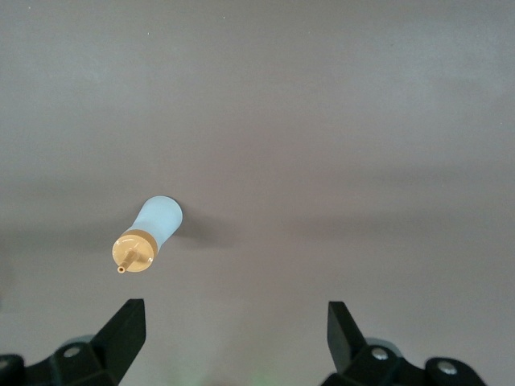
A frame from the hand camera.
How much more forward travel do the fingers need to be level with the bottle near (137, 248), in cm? 22.6 cm forward.
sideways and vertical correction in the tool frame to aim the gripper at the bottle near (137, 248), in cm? It's 14.2 cm left and 3.5 cm down.
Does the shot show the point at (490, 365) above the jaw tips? No.
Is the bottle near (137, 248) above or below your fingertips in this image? In the image, the bottle near (137, 248) is above the fingertips.
